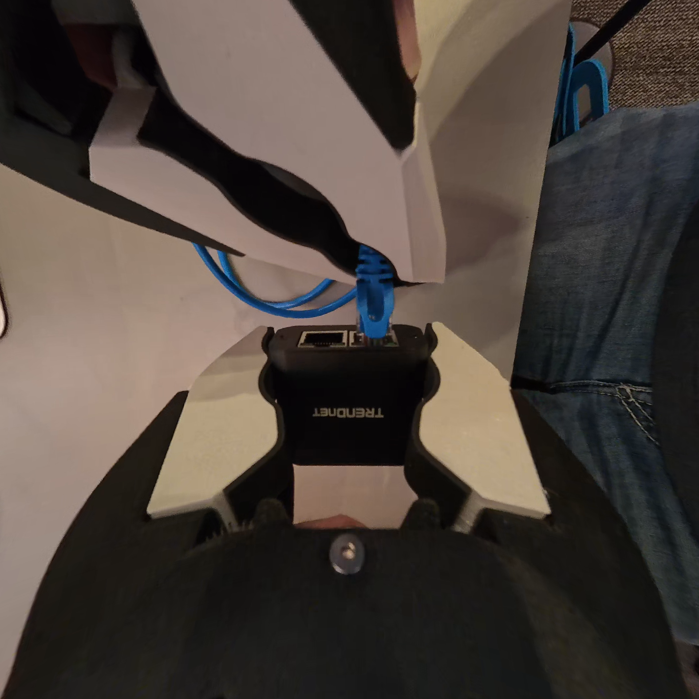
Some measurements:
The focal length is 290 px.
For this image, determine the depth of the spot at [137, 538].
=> 5.4cm
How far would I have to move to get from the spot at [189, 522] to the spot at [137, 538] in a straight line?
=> 0.9cm
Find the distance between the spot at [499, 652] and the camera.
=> 3.9cm
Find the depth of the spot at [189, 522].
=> 5.7cm
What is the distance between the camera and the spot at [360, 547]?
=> 5.0cm
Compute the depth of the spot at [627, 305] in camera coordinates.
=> 22.9cm
